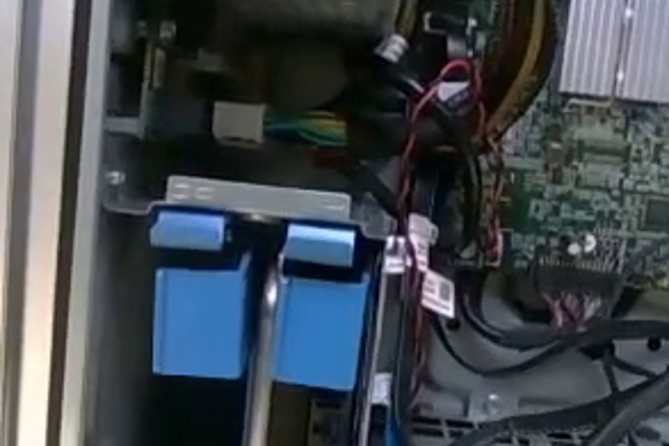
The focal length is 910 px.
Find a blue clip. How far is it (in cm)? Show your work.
Pixel: (323, 309)
Endpoints: (315, 388), (328, 226)
Size in pixels = √((328 − 315)² + (388 − 226)²) = 163 px
Real size ≈ 4.0 cm
Distance from the camera = focal length × real size ÷ size in pixels = 910 × 4.0 ÷ 163 = 22.3 cm
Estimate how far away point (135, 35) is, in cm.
22.5
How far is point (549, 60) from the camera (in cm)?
28.3
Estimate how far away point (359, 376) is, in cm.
22.4
